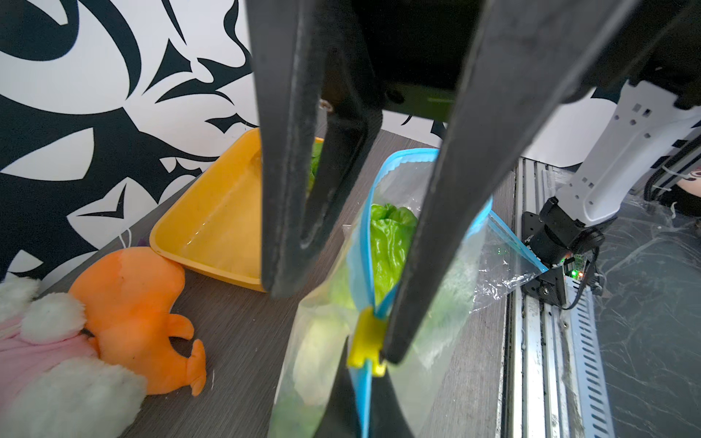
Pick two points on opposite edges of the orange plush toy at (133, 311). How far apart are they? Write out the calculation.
Real span ≈ 18.1 cm
Edges: (118, 250), (155, 393)
Span in pixels = √((155 − 118)² + (393 − 250)²) = 148 px
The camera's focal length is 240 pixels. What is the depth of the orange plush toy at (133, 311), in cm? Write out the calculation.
Depth = focal length × real span ÷ span in pixels = 240 × 18.1 ÷ 148 = 29.4 cm
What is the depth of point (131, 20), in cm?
40.4
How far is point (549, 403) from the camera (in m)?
0.345
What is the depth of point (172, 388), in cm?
30.8
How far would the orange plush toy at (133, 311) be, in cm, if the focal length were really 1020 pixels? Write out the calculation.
Depth = focal length × real span ÷ span in pixels = 1020 × 18.1 ÷ 148 = 124.7 cm
